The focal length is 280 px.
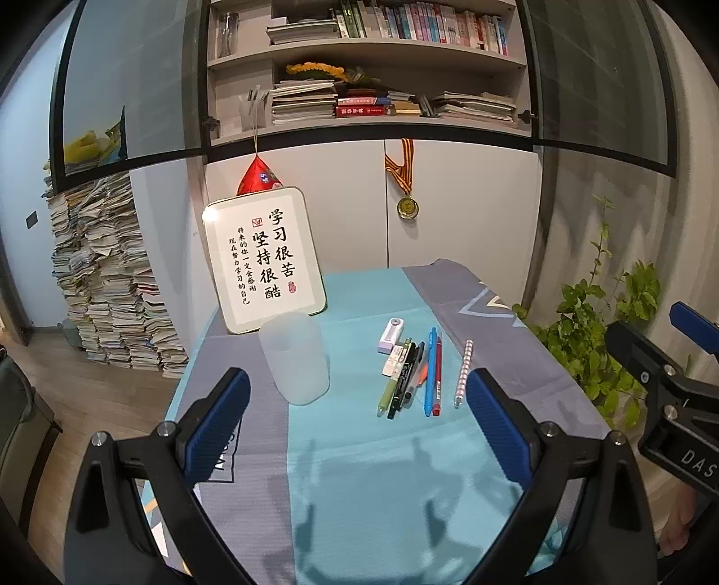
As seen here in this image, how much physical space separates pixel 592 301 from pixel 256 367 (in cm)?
80.0

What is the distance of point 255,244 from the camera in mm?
457

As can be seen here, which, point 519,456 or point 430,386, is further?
point 430,386

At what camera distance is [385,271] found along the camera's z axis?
0.651 meters

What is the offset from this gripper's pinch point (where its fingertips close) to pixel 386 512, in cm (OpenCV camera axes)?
(2.4, 17.1, 6.8)

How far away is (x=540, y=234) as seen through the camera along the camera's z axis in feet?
2.719

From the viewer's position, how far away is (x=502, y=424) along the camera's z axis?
76 mm

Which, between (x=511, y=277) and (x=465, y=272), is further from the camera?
(x=511, y=277)

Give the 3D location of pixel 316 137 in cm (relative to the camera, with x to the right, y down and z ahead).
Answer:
(-12.3, -43.0, 66.6)

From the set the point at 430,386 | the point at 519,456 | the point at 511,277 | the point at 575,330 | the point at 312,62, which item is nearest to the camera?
the point at 519,456

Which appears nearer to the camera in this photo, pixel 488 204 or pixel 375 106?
pixel 375 106

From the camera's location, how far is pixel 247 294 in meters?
0.454

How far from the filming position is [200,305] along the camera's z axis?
0.793 metres

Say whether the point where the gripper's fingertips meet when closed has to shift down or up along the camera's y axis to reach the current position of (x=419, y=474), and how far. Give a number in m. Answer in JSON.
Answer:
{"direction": "down", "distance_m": 0.149}

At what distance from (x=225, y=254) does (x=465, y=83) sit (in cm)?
103.9

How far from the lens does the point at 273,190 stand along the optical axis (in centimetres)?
46.6

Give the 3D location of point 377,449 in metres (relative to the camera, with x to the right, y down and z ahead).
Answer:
(0.018, 0.168, 0.265)

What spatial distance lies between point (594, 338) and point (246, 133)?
1085 millimetres

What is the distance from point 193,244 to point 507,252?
101.1 cm

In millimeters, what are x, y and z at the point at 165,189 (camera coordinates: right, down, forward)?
(-559, -298, 599)

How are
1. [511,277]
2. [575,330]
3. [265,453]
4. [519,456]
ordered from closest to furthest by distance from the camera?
[519,456]
[265,453]
[575,330]
[511,277]

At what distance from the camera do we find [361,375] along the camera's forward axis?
367 mm

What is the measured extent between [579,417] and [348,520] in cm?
30.5

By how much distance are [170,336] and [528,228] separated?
1.448 meters

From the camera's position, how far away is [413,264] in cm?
85.1

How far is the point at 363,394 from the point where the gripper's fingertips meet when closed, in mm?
228

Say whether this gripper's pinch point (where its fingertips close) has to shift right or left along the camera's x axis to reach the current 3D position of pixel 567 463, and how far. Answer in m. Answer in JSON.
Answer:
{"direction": "right", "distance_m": 0.056}
